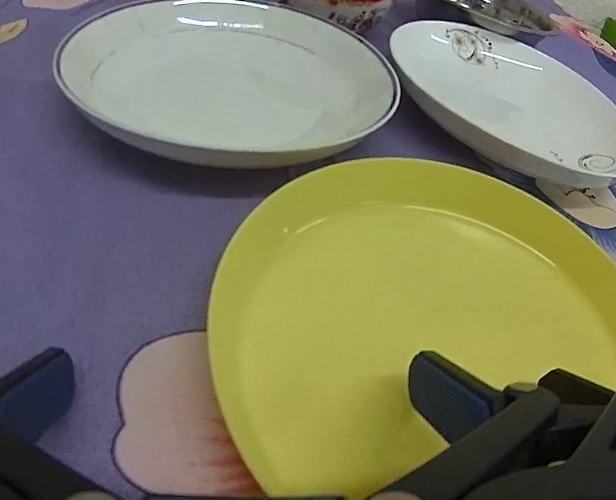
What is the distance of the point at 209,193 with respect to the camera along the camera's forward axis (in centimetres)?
21.4

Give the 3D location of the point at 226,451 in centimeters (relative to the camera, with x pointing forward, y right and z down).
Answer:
(14.0, -2.2, 5.8)

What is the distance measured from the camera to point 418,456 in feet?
0.48

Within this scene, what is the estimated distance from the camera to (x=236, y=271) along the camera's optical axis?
16.5 cm

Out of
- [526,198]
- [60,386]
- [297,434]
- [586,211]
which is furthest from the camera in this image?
[586,211]

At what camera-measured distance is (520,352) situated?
0.603 feet

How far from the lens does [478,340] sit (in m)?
0.18

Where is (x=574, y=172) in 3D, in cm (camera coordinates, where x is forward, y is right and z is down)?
(23.6, 13.6, -3.8)

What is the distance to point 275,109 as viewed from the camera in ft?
0.85

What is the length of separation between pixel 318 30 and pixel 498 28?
0.16 meters

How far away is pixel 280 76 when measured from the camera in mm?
281

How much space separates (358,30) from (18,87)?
0.742 ft

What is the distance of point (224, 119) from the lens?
244mm

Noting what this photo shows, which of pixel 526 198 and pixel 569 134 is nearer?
pixel 526 198

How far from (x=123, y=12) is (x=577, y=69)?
0.42 meters

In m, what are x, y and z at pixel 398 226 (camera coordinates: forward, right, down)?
(0.214, 0.038, -0.010)

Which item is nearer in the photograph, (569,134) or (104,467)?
(104,467)

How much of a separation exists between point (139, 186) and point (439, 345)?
13.5 cm

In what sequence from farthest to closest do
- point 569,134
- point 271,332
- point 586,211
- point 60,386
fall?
point 569,134 > point 586,211 > point 271,332 > point 60,386

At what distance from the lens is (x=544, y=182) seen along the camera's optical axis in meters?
0.28

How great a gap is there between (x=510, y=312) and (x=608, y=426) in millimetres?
122

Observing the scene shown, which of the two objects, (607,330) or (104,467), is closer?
(104,467)
